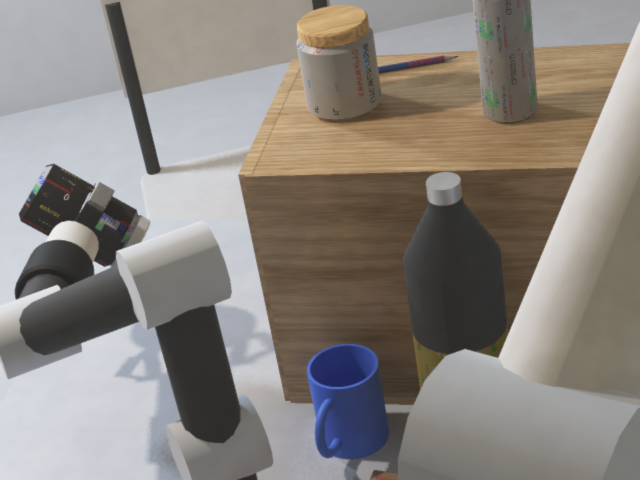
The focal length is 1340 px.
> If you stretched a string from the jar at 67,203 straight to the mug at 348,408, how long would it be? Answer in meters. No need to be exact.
about 0.4 m
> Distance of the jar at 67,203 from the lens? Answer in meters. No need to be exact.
about 1.4 m
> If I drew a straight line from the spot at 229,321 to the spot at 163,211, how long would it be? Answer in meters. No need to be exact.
about 1.0 m
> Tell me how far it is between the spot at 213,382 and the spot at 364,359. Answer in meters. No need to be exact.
about 0.3 m
